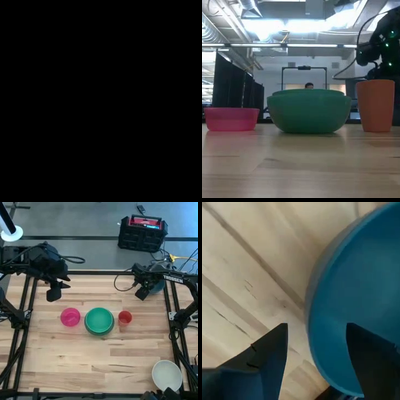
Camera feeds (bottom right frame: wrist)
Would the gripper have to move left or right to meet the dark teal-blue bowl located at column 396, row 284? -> Right
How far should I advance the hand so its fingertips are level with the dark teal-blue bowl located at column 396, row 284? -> 9 cm
